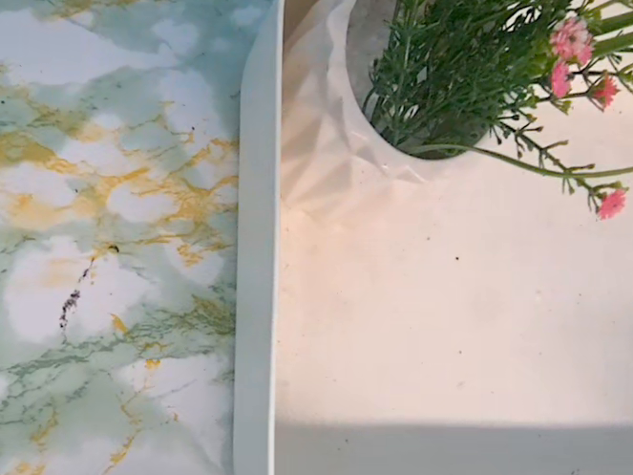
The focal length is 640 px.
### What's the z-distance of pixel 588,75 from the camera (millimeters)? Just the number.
222

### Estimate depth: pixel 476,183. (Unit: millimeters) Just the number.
366

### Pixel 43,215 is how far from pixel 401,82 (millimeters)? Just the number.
153

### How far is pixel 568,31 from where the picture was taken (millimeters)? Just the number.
201

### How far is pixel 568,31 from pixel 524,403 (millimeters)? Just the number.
213

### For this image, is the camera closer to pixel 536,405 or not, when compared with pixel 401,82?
no

